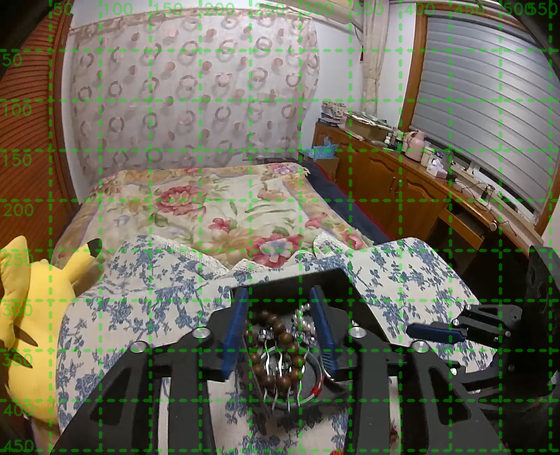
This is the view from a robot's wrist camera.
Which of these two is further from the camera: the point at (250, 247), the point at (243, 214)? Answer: the point at (243, 214)
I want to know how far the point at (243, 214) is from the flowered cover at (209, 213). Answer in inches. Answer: around 5.7 inches
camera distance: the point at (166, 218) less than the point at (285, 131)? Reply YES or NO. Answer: YES
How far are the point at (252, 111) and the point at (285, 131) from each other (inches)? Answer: around 15.0 inches
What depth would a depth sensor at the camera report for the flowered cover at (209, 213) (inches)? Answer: around 34.5 inches
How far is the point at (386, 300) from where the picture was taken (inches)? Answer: around 11.0 inches
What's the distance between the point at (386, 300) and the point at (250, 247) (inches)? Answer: around 19.8 inches
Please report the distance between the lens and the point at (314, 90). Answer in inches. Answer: around 68.4 inches
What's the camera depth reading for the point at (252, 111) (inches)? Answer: around 67.1 inches
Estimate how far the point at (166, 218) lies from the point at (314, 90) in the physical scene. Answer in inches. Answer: around 72.7 inches
